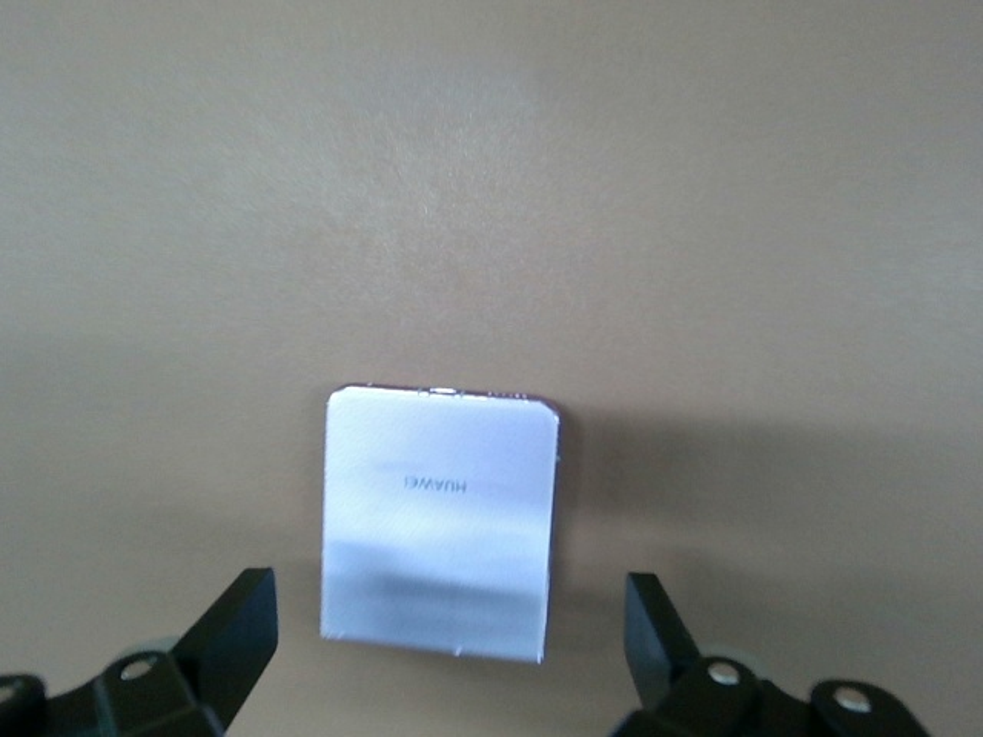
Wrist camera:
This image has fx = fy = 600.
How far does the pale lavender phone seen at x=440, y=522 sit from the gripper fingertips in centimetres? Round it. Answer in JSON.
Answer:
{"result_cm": 3}
